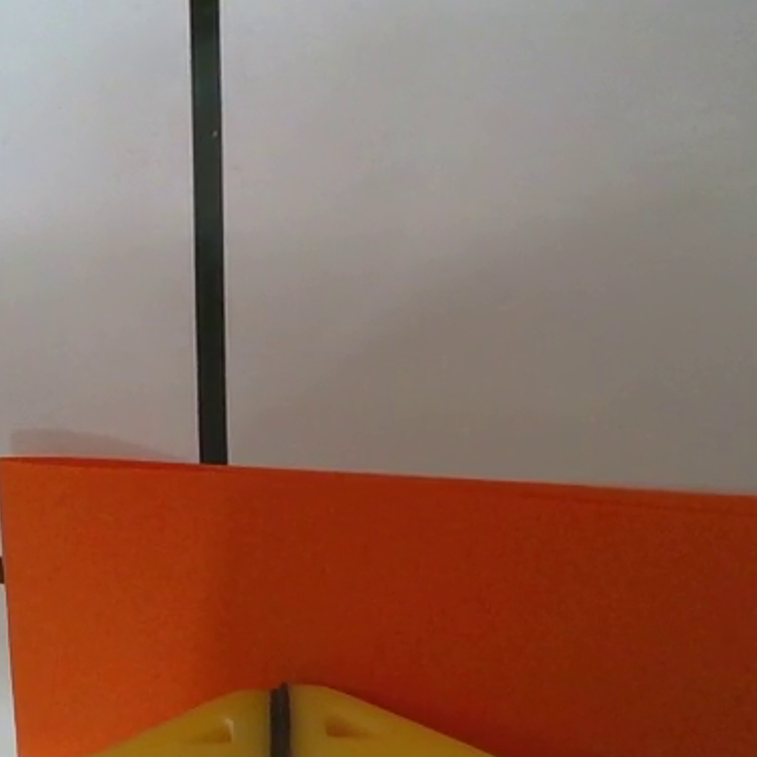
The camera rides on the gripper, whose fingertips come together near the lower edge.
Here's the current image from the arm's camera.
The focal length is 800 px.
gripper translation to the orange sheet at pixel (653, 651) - 4 cm to the right, 2 cm up, 1 cm back
